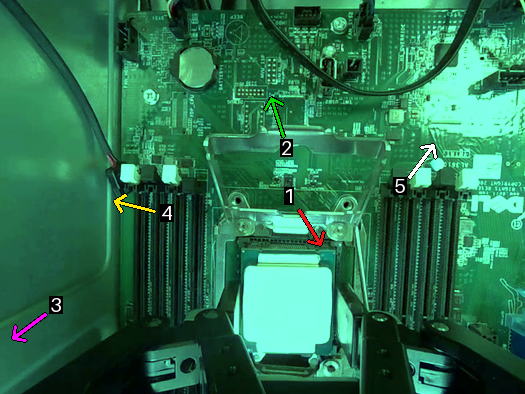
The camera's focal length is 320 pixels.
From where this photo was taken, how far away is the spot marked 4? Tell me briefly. Approximately 16.7 cm.
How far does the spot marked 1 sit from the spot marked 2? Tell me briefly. Looks like 7.7 cm.
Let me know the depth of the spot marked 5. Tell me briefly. About 15.7 cm.
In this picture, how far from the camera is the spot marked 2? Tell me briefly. Its depth is about 16.2 cm.
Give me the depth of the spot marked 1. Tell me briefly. Roughly 15.9 cm.
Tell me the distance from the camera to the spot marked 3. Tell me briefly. It's 11.1 cm away.
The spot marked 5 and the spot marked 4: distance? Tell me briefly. Around 16.3 cm.
